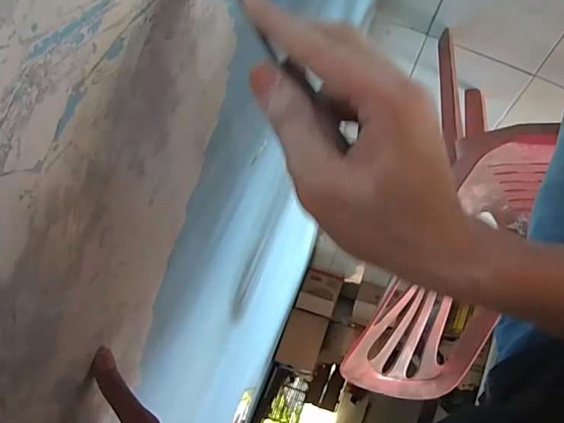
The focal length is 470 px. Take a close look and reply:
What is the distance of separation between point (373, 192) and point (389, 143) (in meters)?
0.020

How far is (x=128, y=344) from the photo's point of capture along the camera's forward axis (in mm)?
347

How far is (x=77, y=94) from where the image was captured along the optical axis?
0.175 meters

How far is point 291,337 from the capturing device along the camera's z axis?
3.590 metres

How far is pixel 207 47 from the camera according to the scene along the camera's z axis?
0.918ft

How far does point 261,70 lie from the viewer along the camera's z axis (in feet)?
0.661

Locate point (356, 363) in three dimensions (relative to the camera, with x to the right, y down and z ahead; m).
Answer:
(0.123, 0.265, 0.775)

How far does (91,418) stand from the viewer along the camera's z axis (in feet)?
1.024

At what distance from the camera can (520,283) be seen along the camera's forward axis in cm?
19.5

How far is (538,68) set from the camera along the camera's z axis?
3.411 feet

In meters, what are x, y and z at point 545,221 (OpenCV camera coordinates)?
(0.271, 0.014, 0.429)

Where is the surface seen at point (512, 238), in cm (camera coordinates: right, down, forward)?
(11.0, 1.4, 20.7)

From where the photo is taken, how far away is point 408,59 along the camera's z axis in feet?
4.001
